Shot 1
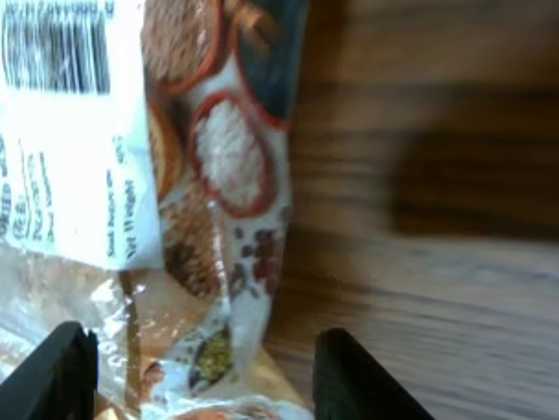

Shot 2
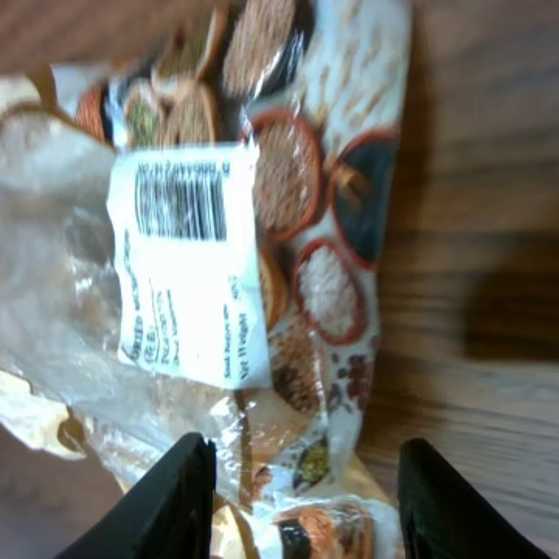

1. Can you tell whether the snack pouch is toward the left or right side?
left
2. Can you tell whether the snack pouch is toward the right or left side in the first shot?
left
